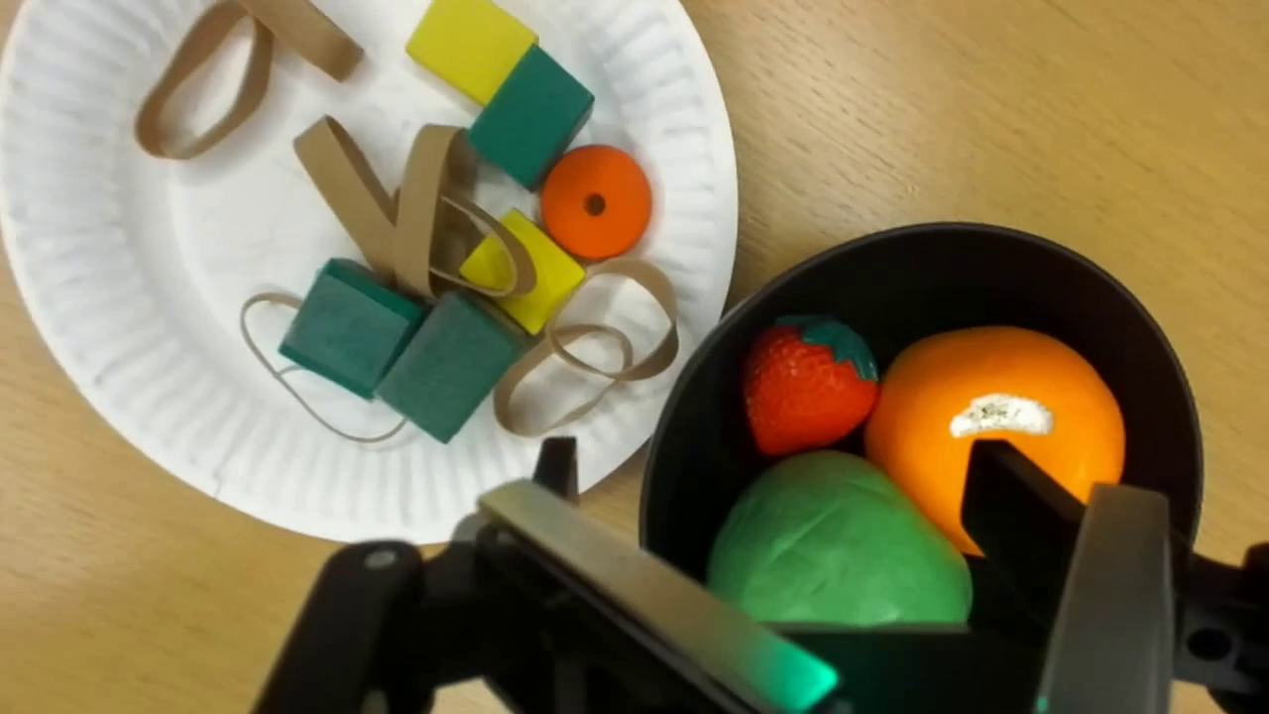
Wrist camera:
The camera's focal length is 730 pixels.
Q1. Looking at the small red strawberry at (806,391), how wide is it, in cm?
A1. About 4.2 cm, judging by the image.

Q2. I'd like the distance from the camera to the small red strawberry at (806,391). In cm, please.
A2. About 22.2 cm from the camera.

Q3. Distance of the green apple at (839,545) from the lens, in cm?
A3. Somewhere near 19.8 cm.

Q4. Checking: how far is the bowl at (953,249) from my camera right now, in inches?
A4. Its depth is about 8.3 in.

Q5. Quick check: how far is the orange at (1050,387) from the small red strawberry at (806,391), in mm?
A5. It's about 68 mm.

